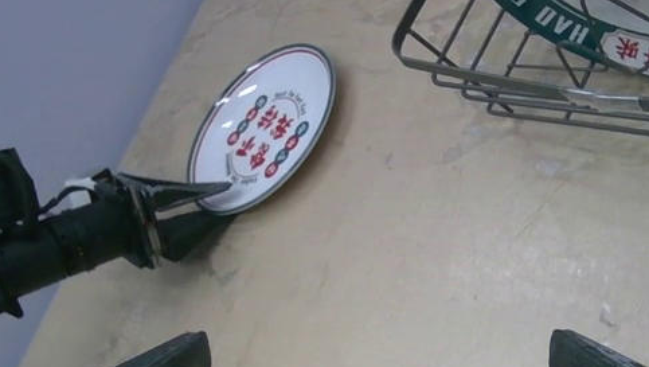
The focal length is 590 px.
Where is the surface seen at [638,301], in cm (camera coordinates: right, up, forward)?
(17.3, -6.5, 30.3)

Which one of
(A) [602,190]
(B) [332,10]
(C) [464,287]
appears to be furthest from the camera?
(B) [332,10]

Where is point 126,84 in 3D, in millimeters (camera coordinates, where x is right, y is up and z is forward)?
(-275, 139, 854)

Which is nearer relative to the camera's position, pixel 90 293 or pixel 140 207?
pixel 140 207

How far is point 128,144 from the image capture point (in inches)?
33.60

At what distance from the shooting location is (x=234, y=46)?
0.778 meters

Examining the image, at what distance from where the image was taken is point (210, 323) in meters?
0.537

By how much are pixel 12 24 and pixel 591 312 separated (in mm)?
739

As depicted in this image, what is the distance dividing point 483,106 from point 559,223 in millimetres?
126

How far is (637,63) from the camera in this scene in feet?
1.148

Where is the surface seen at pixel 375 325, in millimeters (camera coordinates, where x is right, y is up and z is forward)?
(37, -102, 413)

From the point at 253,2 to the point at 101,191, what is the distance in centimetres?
37.1

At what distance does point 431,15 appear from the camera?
54.2 centimetres

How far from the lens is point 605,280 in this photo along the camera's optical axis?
1.051ft

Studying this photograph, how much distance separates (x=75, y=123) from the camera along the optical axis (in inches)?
31.68

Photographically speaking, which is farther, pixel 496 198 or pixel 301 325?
pixel 301 325

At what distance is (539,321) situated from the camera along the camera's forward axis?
1.098ft

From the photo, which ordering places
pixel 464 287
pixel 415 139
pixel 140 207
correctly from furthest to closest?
pixel 140 207, pixel 415 139, pixel 464 287

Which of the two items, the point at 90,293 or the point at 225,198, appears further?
the point at 90,293

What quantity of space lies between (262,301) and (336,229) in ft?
0.296

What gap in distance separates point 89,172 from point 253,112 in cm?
29.1

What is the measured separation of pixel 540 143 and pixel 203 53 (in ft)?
1.834

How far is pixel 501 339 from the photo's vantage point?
34.6 centimetres
